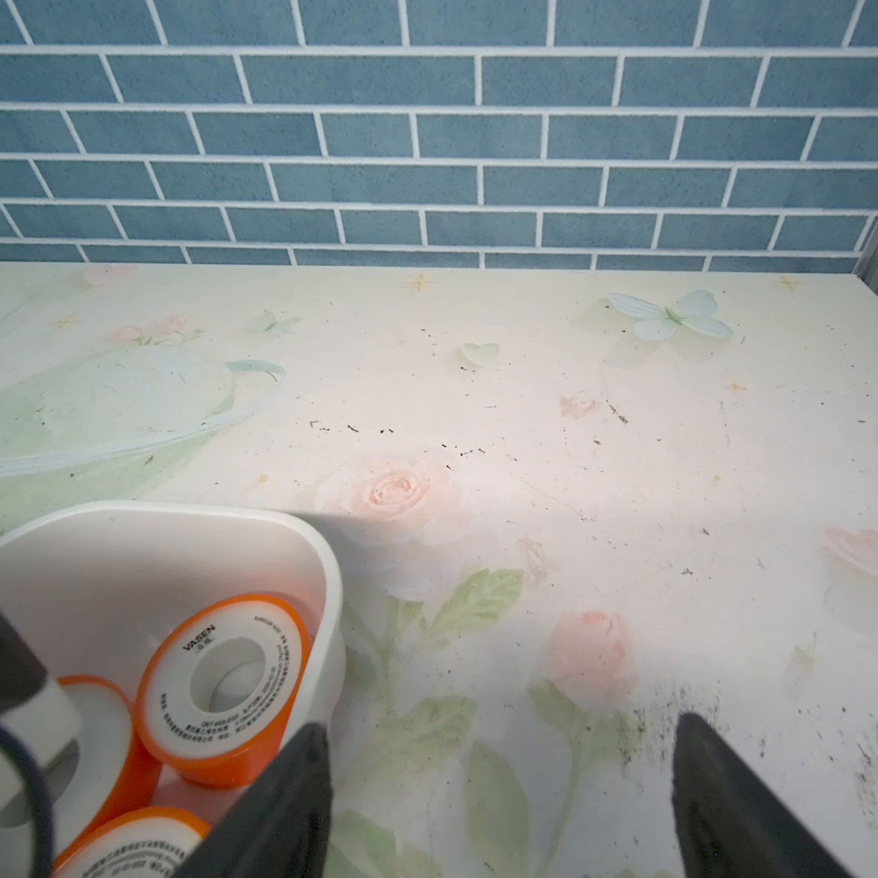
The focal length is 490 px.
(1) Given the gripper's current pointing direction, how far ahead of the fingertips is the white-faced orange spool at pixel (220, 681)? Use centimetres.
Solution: 9.5 cm
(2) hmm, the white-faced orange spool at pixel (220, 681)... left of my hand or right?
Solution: left
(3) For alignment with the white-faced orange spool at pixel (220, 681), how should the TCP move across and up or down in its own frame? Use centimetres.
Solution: left by 12.3 cm; down by 9.8 cm
